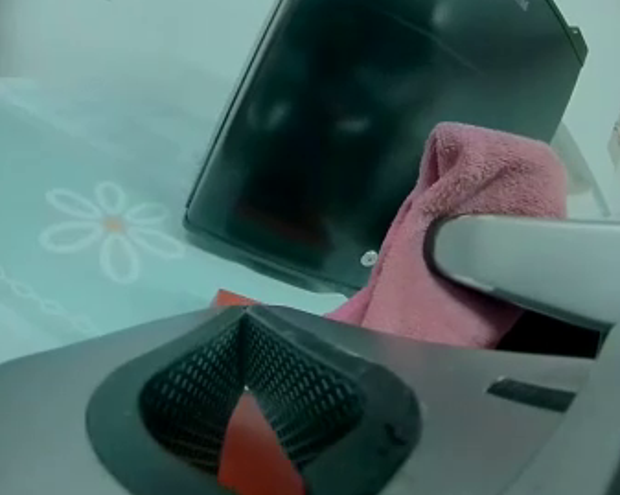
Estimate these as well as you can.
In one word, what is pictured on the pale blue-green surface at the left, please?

Flower

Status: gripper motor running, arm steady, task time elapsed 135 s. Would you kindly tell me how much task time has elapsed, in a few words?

135 s

Compare the depth of the spot at pixel 372,260 and the spot at pixel 85,61. Which is farther?

the spot at pixel 85,61

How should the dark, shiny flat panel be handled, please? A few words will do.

Gently, to avoid scratching it

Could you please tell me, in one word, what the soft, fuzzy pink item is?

Cloth

Which is nearer to the camera, would you say: the spot at pixel 330,111 or the cloth seen at 486,175?

the cloth seen at 486,175

